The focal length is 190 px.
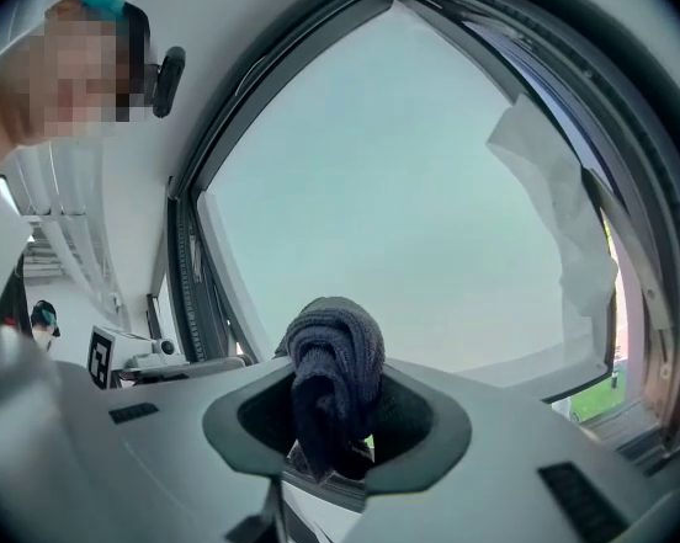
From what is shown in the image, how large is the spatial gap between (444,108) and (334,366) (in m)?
0.348

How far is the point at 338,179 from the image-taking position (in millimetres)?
310

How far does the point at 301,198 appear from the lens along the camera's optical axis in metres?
0.357

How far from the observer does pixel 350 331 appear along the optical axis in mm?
82

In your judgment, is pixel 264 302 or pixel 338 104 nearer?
pixel 338 104

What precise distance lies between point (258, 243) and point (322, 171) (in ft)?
0.791

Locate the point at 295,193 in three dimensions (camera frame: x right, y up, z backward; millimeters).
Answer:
(-93, 160, -362)

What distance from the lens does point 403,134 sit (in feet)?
0.792

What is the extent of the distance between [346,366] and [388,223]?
9.77 inches

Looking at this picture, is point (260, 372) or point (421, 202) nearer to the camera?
point (260, 372)

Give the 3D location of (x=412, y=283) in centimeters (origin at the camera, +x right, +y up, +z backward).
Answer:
(11.4, -2.0, -28.2)

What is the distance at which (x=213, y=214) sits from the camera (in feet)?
1.695

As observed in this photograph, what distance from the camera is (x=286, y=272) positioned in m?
0.414

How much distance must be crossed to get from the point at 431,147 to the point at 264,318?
536 mm

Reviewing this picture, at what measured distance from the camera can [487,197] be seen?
0.672 ft

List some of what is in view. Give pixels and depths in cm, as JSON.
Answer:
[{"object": "dark grey-blue cloth", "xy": [335, 350], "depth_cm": 7.8}]

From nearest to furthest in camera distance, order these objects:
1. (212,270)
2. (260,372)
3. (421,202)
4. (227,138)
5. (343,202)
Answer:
(260,372) < (421,202) < (343,202) < (227,138) < (212,270)

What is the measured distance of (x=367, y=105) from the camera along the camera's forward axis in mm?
255
